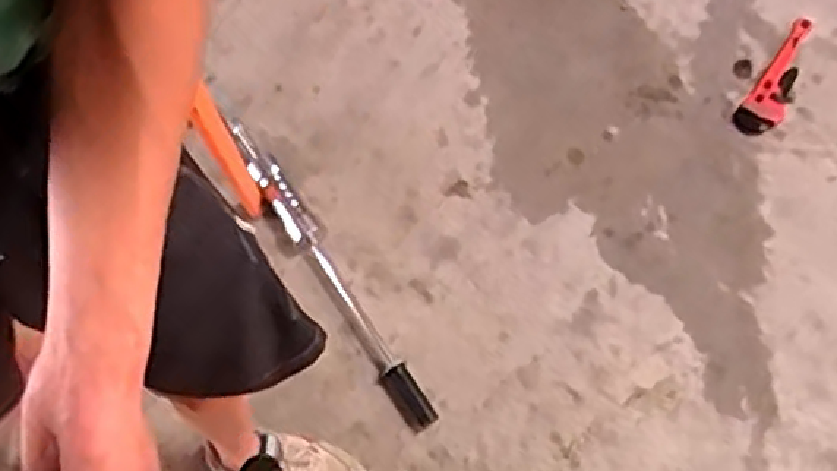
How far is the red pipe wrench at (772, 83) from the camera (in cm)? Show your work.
Edge pixels: (795, 19), (765, 132)
Real size parallel to the image plane ≈ 20.8 cm
Size in the image = √((795 - 765)² + (132 - 19)²) = 117 px
Focal length ≈ 860 px
Depth = focal length × real size / size in the image = 860 × 20.8 / 117 = 152.9 cm
